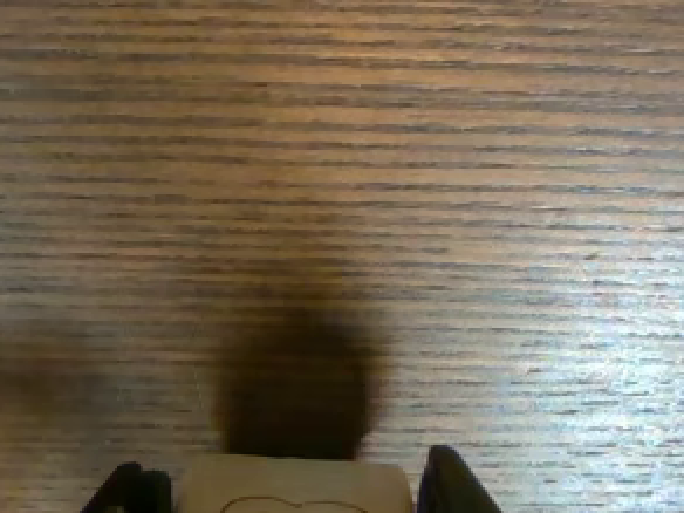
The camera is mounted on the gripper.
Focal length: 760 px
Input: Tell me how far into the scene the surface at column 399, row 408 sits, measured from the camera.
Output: 108 mm
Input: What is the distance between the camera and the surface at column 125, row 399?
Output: 104 mm
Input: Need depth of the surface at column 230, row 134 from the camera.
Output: 90 mm
